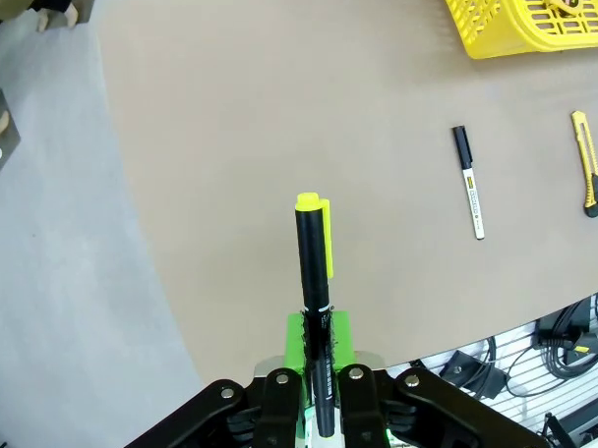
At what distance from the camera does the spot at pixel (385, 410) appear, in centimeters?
around 9.8 centimeters
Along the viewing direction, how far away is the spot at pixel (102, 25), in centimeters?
around 39.4 centimeters
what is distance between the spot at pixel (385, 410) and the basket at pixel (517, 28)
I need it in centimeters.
around 25.3 centimeters
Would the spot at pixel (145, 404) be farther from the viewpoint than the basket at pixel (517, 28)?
yes
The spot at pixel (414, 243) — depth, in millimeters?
around 411 millimeters
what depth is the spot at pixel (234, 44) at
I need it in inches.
around 15.2 inches
